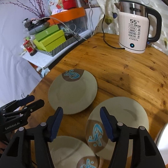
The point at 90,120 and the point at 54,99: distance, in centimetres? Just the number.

12.1

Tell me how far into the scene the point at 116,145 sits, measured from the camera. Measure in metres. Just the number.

0.046

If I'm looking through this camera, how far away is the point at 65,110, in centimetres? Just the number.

19.3

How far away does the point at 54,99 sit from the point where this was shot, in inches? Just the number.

8.7

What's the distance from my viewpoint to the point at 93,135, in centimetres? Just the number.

14.5

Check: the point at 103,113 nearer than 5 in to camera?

Yes

